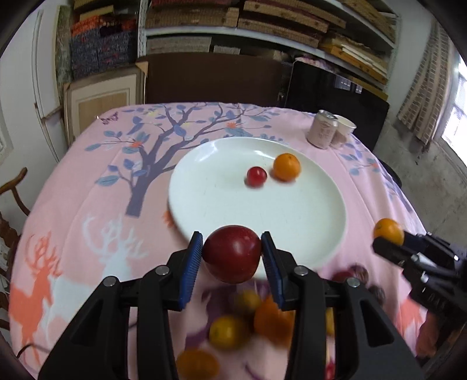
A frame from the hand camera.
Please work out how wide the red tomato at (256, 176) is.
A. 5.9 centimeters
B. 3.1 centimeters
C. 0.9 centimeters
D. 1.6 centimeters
B
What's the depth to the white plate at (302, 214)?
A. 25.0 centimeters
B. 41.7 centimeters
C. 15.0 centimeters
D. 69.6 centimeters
A
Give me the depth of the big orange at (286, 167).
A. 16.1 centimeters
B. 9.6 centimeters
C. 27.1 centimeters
C
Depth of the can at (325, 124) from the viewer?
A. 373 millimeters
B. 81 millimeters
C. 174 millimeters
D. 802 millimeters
A
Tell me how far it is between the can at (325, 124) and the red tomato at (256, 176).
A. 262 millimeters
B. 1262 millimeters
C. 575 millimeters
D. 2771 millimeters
A
